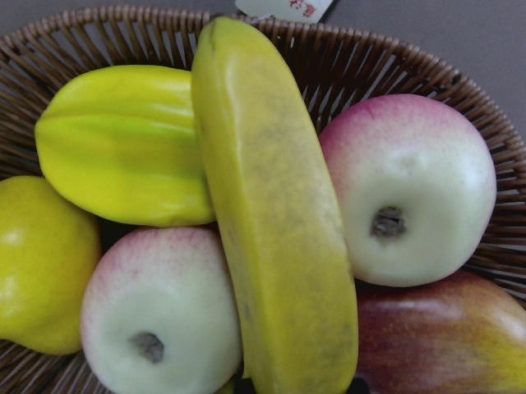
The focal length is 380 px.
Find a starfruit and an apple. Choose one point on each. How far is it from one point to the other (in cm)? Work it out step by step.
Starfruit: pixel (117, 148), depth ≈ 14.9 cm
Apple: pixel (409, 164), depth ≈ 13.6 cm
Gap across the image ≈ 11.0 cm
Depth gap = 14.9 − 13.6 = 1.3 cm
Distance = √(gap across the image² + depth gap²) = √(11.0² + 1.3²) = 11.1 cm
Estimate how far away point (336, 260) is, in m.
0.10
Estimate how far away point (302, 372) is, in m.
0.10
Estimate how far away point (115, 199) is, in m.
0.15
